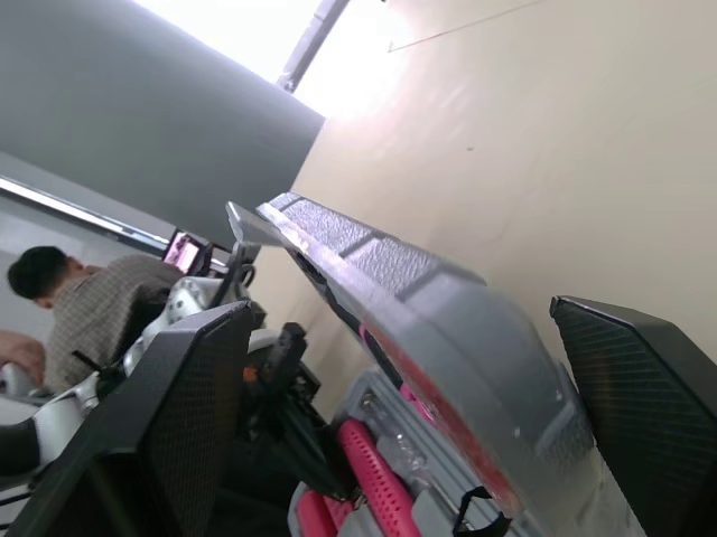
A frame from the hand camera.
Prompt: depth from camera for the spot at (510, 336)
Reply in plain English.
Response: From the viewpoint of this photo, the spot at (510, 336) is 3.0 inches away.

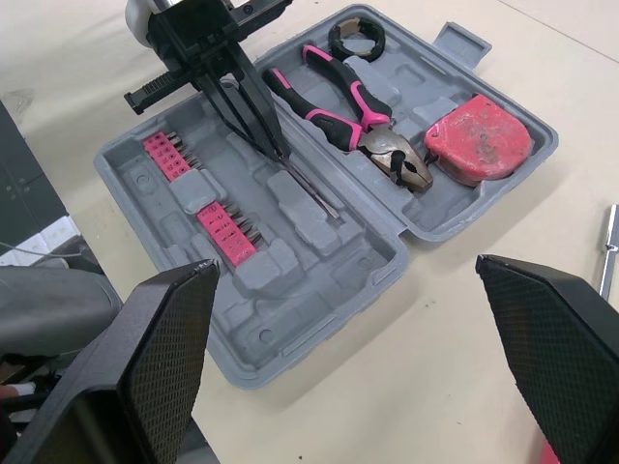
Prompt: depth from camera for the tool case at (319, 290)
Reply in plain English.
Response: From the viewpoint of this photo, the tool case at (319, 290) is 8.7 inches away.

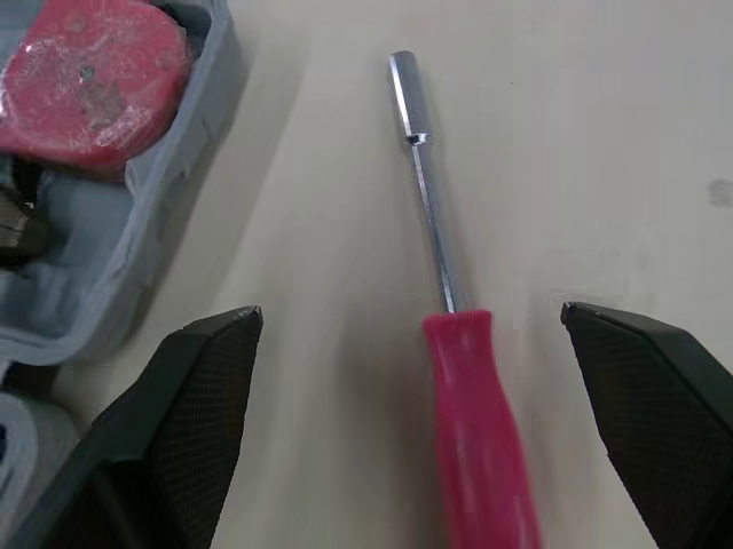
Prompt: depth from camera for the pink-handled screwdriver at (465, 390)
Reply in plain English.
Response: From the viewpoint of this photo, the pink-handled screwdriver at (465, 390) is 4.3 inches away.

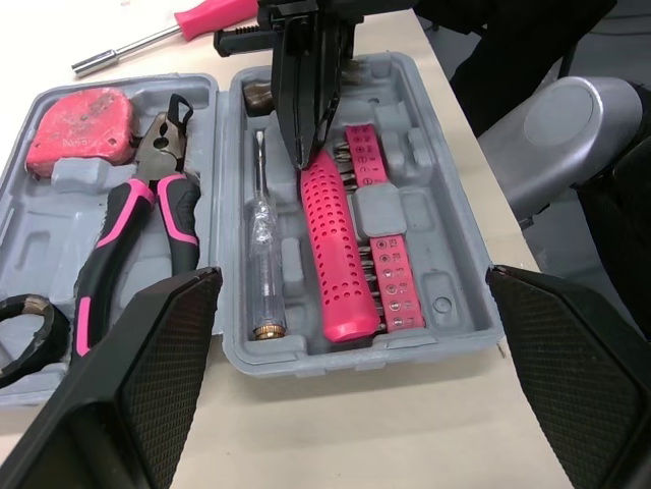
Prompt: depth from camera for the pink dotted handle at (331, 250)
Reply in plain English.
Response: From the viewpoint of this photo, the pink dotted handle at (331, 250) is 7.3 inches away.

